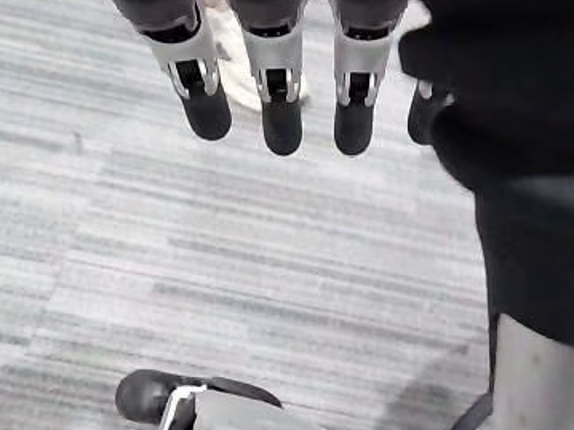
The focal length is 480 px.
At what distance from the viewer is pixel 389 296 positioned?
63.7cm

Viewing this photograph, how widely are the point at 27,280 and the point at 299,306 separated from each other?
0.338m

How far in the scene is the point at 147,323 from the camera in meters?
0.606

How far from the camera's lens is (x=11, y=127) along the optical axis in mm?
736

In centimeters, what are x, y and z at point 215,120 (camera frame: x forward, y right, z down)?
(17.6, -2.5, -3.2)

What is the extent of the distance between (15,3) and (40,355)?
57.6 cm

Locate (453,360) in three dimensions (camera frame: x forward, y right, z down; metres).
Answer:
(0.601, 0.218, 0.191)

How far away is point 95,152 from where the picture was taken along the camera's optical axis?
0.722 meters

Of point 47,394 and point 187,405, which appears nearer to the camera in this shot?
point 187,405

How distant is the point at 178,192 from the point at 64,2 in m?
0.401

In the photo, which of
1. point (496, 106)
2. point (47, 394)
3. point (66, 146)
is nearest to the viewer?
point (496, 106)

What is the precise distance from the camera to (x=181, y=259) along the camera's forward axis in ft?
2.125

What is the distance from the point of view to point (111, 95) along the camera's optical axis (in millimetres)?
771

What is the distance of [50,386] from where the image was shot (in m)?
0.568

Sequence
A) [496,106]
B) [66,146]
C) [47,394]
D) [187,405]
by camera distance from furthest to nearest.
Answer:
[66,146], [47,394], [187,405], [496,106]

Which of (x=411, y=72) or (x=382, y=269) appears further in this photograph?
(x=382, y=269)

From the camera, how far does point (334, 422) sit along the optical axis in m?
0.559

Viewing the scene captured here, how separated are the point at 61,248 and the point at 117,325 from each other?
130mm

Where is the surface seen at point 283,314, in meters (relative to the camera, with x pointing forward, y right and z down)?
(0.618, -0.004, 0.129)

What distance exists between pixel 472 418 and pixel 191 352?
35.7 cm

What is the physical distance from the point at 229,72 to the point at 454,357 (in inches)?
21.64

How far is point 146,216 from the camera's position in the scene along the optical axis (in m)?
0.676

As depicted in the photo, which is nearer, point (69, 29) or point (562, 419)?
point (562, 419)
